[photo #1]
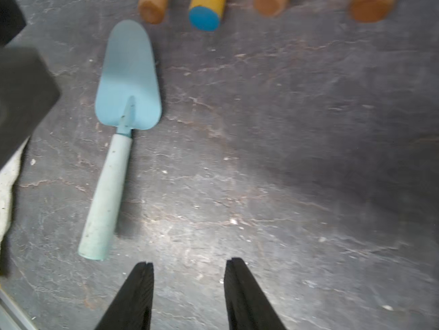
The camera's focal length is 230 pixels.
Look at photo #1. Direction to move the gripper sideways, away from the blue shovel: right.
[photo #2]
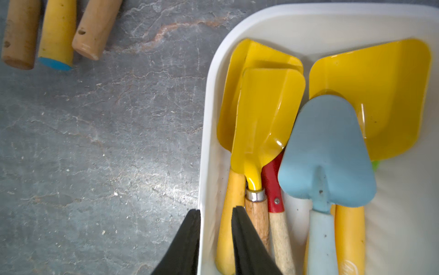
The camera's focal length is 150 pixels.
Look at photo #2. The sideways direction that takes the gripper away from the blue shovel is left.
